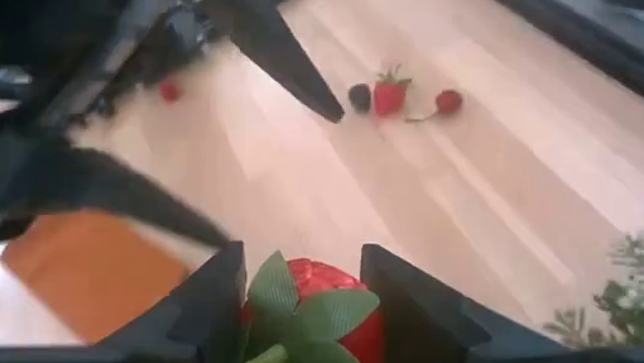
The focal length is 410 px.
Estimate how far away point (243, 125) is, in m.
0.48
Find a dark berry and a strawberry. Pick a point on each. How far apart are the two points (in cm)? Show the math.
Dark berry: at (361, 91), depth ≈ 42.7 cm
Strawberry: at (389, 86), depth ≈ 40.5 cm
Difference across the image ≈ 2.3 cm
Depth difference = 42.7 - 40.5 = 2.2 cm
Straight-line distance = √(difference across the image² + depth difference²) = √(2.3² + 2.2²) = 3.2 cm
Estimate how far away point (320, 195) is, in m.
0.40
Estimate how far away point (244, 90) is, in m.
0.51
